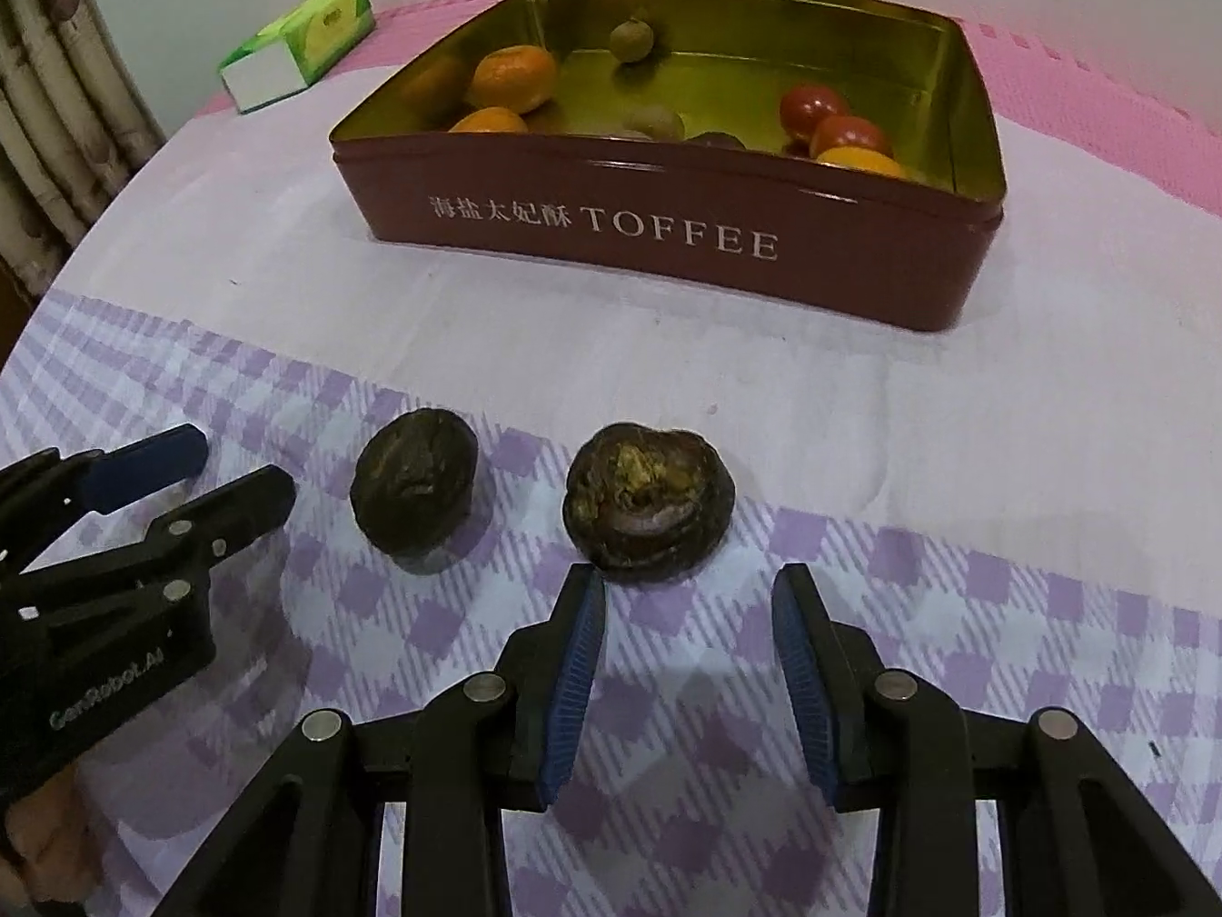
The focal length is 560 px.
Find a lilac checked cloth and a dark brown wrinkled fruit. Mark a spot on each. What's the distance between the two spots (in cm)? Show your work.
Lilac checked cloth: pixel (688, 863), depth ~ 9.8 cm
Dark brown wrinkled fruit: pixel (647, 499), depth ~ 11.6 cm
Gap across the image ~ 8.2 cm
Depth gap = 11.6 - 9.8 = 1.8 cm
Distance = sqrt(gap across the image**2 + depth gap**2) = sqrt(8.2**2 + 1.8**2) = 8.4 cm
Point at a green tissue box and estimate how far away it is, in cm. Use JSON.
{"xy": [304, 44], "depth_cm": 29.3}
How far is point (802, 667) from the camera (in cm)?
9.1
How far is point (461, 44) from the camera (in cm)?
21.0
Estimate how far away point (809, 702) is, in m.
0.083
